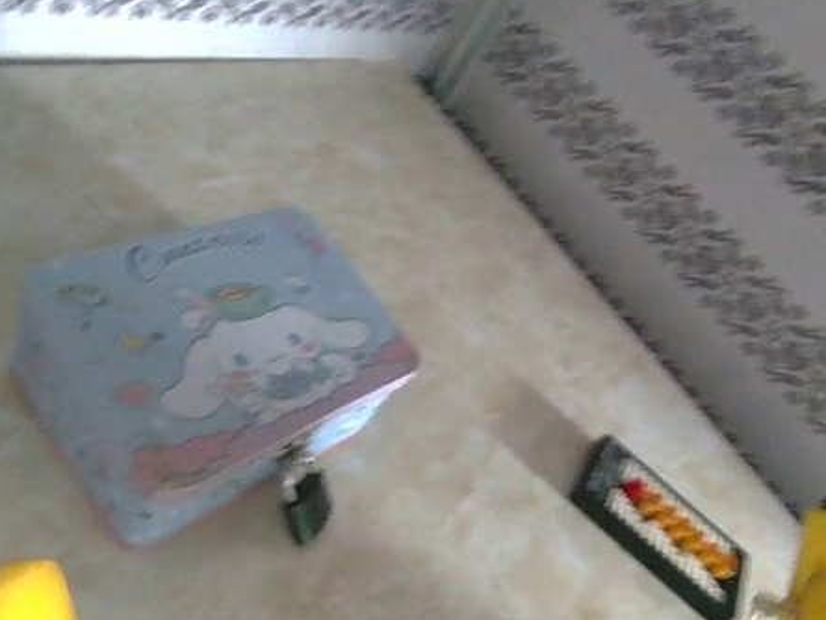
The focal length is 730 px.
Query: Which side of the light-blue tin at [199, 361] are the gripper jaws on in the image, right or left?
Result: right
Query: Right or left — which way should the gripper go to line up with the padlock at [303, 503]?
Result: left
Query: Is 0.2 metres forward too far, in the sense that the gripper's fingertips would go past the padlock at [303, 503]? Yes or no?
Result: no
